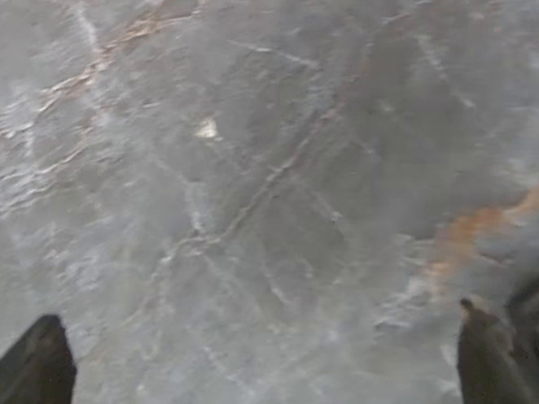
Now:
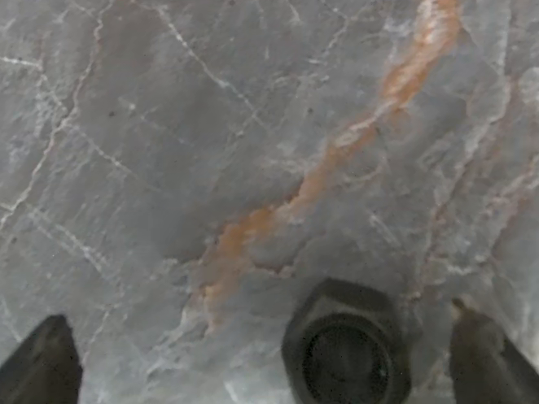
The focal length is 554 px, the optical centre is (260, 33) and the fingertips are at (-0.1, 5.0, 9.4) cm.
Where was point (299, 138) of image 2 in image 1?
[528, 157]
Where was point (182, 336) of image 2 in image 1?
[409, 299]
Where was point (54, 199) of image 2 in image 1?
[313, 170]
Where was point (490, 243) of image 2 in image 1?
out of view
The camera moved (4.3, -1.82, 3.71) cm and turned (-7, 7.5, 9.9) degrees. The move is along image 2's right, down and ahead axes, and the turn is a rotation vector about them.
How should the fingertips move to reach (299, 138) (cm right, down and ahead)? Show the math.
Match in image 1: (528, 157)
Lens distortion: small
Corrected for the turn = (528, 157) rotated by (7, -7.5, -9.9) degrees = (451, 45)
Parallax in x = 451 − 299 = 152 px
Pixels from centre = 451 − 260 = 191 px
Depth = (focal length × move right − pixels from centre × move ahead) / parallax = (554 × 4.3 − 191 × 3.71) / 152 = (2382.2 − 708.61) / 152 = 1673.59 / 152 = 11.0 cm
Right of the camera = (x − centre x) × depth / focal length = (299 − 260) × 11.0 / 554 = 0.8 cm
Down from the camera = (y − centre y) × depth / focal length = (138 − 33) × 11.0 / 554 = 2.1 cm
Offset = (right, down, depth) − fingertips = (0.8, 2.1, 11.0) − (-0.1, 5.0, 9.4) = (0.9, -2.9, 1.6) cm
Would the fingertips close on that exact spot? no
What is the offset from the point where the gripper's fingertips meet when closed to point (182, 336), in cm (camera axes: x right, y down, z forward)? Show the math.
Match in image 1: (409, 299)
Lens distortion: small
Corrected for the turn = (409, 299) rotated by (7, -7.5, -9.9) degrees = (363, 193)
Parallax in x = 363 − 182 = 181 px
Pixels from centre = 363 − 260 = 103 px
Depth = (focal length × move right − pixels from centre × move ahead) / parallax = (554 × 4.3 − 103 × 3.71) / 181 = (2382.2 − 382.13) / 181 = 2000.07 / 181 = 11.1 cm
Right of the camera ≈ -1.6 cm
Down from the camera ≈ 5.8 cm
Offset = (right, down, depth) − fingertips = (-1.6, 5.8, 11.1) − (-0.1, 5.0, 9.4) = (-1.5, 0.8, 1.7) cm
Would the fingertips close on that exact spot? maybe
